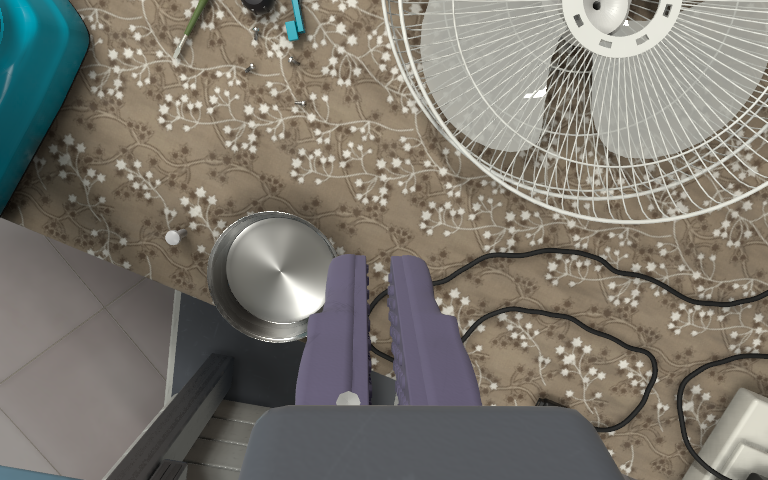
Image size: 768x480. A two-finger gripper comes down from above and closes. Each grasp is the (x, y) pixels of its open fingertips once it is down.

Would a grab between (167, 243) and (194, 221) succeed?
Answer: Yes

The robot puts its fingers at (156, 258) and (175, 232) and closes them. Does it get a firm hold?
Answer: No

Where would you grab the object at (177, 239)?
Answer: [[173, 219], [189, 248]]

